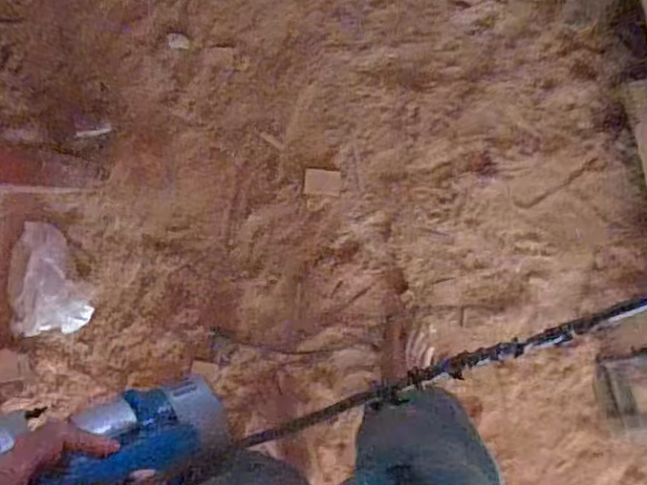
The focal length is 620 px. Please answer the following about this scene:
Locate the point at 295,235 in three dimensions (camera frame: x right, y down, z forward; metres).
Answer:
(-0.056, -0.014, 1.239)

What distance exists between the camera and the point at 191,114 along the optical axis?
3.965 ft

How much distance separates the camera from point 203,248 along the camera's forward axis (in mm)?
1223

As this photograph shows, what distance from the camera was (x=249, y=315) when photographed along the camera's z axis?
122.7cm

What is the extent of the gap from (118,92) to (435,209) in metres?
0.662

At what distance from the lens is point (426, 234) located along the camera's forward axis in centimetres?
124.2

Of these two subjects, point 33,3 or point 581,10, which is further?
point 581,10

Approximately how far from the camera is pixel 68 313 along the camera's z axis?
3.718ft

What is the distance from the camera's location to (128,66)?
118.9cm

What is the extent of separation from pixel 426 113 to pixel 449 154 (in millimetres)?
95

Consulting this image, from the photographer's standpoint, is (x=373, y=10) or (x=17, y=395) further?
(x=373, y=10)

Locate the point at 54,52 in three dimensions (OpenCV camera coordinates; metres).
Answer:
(-0.505, -0.359, 1.156)

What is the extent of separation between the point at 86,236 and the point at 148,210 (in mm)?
125

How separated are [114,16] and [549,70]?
88.3 centimetres

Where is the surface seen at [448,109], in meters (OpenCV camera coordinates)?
(0.254, -0.270, 1.256)

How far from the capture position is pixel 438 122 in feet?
4.097

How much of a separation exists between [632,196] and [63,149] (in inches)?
44.95

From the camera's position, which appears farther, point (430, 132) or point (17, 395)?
point (430, 132)

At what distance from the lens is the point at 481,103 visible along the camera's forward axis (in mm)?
1269

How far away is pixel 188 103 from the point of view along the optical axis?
120.7 cm

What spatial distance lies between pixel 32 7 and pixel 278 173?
0.549m
